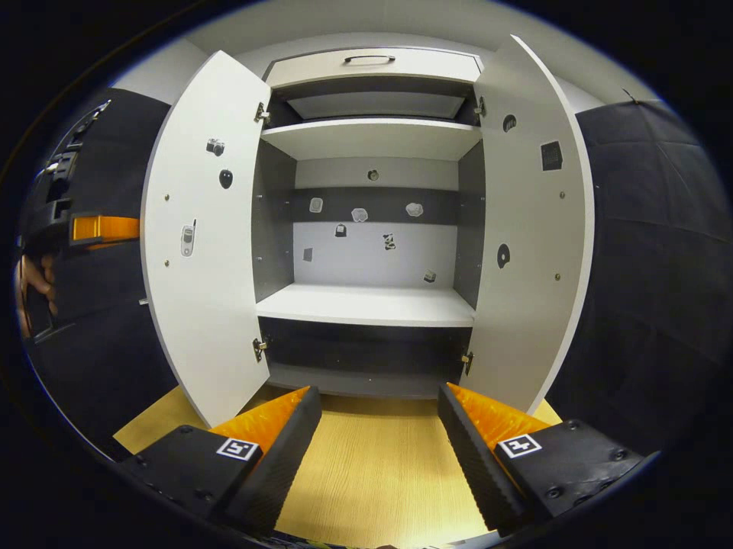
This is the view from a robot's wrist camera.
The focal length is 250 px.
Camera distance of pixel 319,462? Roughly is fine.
~37 centimetres.
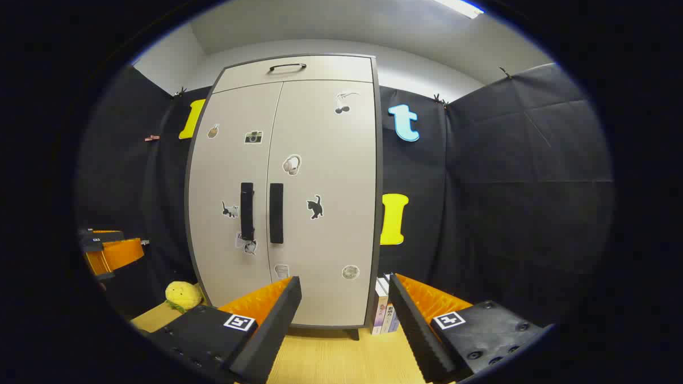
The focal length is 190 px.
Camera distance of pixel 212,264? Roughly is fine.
~39 centimetres.
